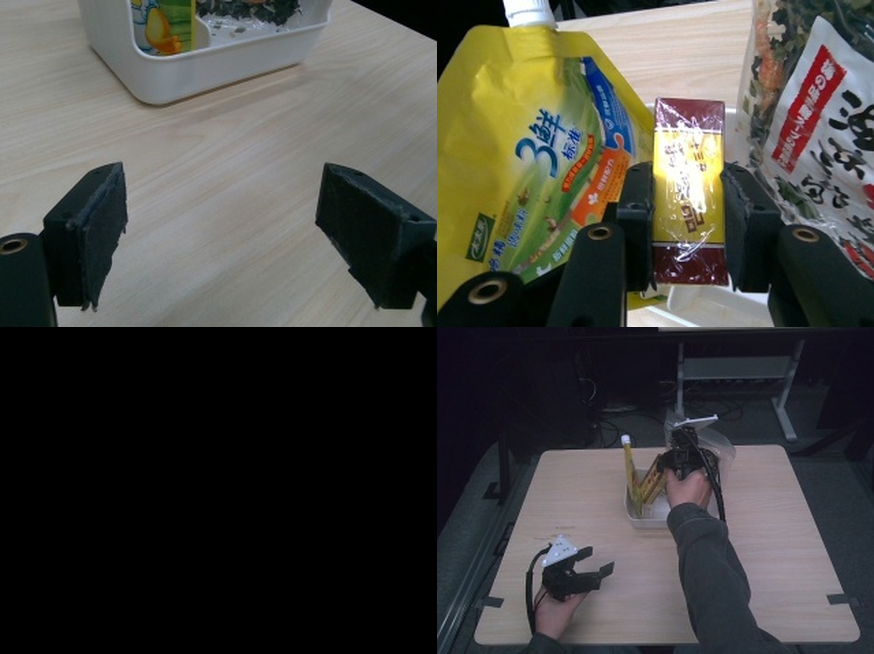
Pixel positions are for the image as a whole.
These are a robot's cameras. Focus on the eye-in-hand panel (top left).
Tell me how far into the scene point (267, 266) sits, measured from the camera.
0.176 meters.
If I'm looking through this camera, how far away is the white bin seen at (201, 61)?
0.231 meters.
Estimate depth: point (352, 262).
0.088 meters.
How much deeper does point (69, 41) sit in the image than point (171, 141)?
0.060 meters.
